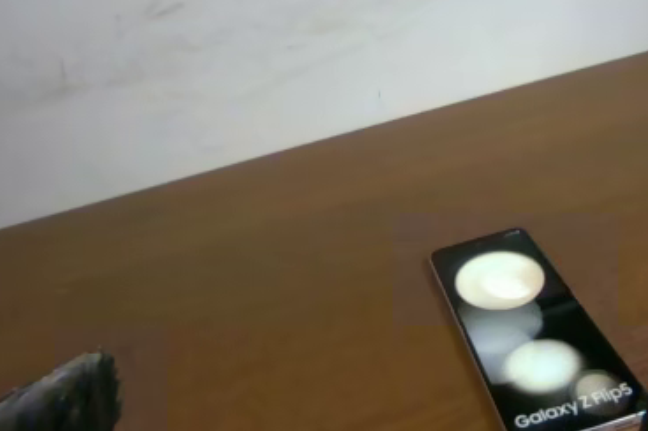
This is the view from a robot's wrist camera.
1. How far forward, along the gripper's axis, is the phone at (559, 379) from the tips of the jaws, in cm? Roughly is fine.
About 15 centimetres
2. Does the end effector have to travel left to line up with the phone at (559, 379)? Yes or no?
No
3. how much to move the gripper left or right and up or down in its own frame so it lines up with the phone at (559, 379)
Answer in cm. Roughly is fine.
Right by 8 centimetres / down by 14 centimetres
